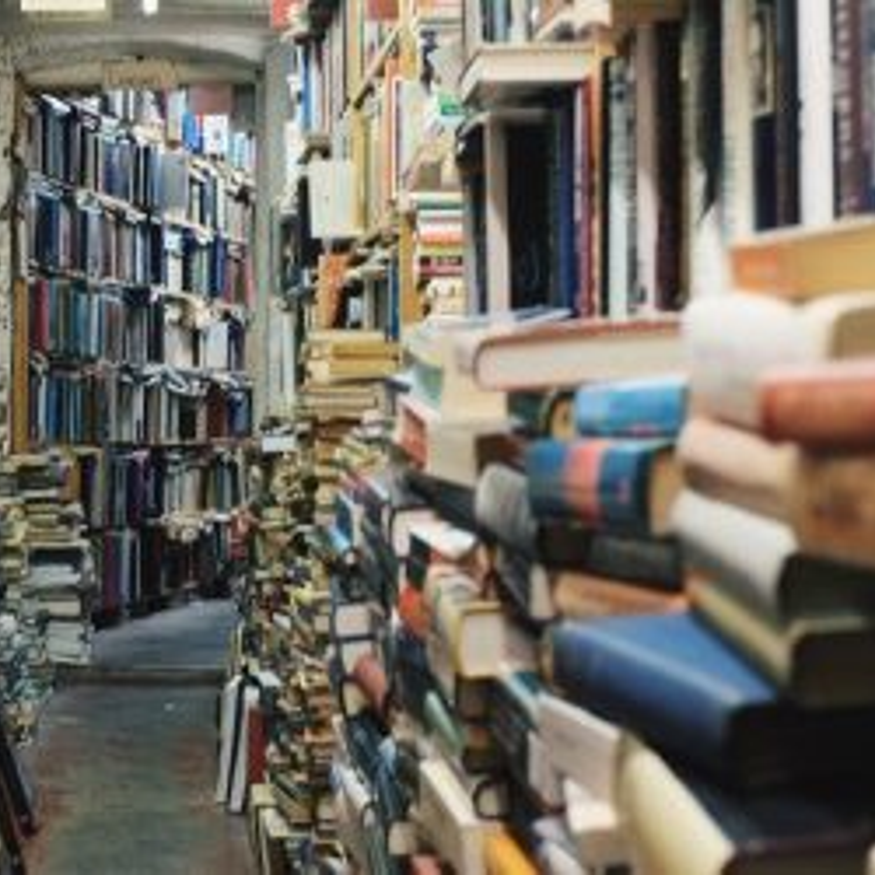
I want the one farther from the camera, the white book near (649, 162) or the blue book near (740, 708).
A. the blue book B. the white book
B
